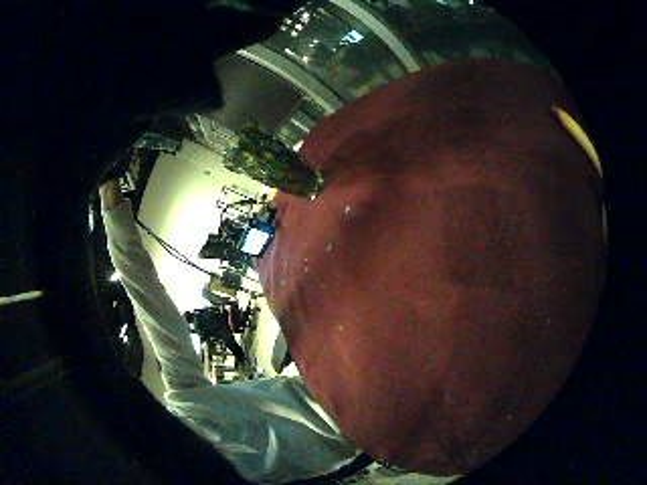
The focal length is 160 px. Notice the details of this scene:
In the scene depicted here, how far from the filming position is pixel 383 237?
0.405 feet

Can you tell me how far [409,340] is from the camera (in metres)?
0.076

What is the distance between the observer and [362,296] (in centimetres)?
12.3

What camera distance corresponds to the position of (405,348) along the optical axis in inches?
2.96
